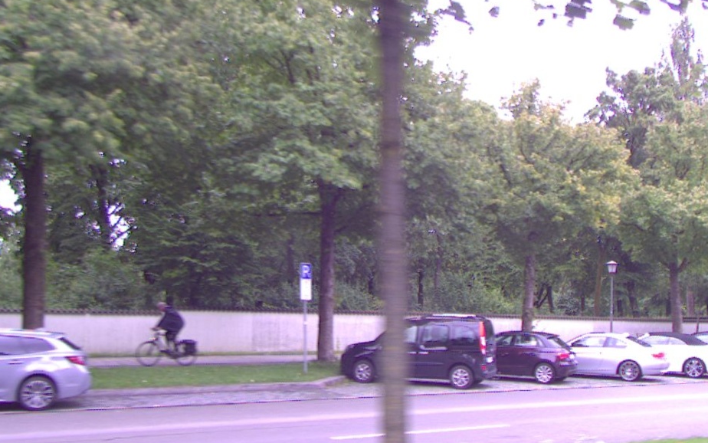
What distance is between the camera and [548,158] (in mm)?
26331

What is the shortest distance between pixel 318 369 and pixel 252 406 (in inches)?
259

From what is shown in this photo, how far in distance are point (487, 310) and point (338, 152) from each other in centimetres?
2218

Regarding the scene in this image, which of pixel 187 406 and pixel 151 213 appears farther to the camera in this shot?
pixel 151 213

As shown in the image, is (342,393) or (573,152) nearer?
(342,393)

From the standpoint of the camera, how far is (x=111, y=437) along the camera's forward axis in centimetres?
931

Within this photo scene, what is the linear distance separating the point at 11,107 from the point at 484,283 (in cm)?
3912

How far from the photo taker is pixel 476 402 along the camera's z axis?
1392 centimetres

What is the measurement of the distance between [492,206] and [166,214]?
13.8 m

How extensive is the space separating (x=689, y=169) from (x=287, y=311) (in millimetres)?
17740

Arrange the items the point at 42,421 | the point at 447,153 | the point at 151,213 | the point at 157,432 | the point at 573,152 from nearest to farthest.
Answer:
the point at 157,432 < the point at 42,421 < the point at 447,153 < the point at 573,152 < the point at 151,213

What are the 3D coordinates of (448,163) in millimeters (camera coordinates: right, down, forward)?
(2491, -1427, 20022)

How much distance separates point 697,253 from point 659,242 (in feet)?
7.15

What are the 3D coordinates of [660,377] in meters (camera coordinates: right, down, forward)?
(8.87, 4.32, 21.22)

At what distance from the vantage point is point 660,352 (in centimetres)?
2207

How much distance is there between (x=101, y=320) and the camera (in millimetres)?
29402

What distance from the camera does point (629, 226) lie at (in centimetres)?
2999

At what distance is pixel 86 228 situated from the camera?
141 feet

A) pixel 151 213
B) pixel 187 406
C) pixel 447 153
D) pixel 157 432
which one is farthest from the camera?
pixel 151 213

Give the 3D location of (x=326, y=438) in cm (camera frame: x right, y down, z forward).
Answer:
(-36, 266, 942)

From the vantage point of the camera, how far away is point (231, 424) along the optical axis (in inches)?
426

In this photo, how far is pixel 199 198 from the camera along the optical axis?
24368 mm

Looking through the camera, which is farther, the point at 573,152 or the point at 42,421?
the point at 573,152
